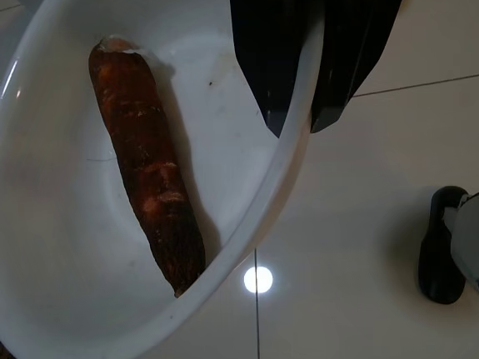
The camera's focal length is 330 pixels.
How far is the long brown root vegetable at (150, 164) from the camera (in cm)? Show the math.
Physical span ≈ 2.4 cm
Edges: (121, 174), (176, 156)
Span in pixels = √((176 - 121)² + (174 - 156)²) = 58 px
Depth = focal length · physical span / span in pixels = 330 · 2.4 / 58 = 13.7 cm
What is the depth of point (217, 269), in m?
0.076
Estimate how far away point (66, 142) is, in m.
0.173
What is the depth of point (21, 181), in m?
0.160
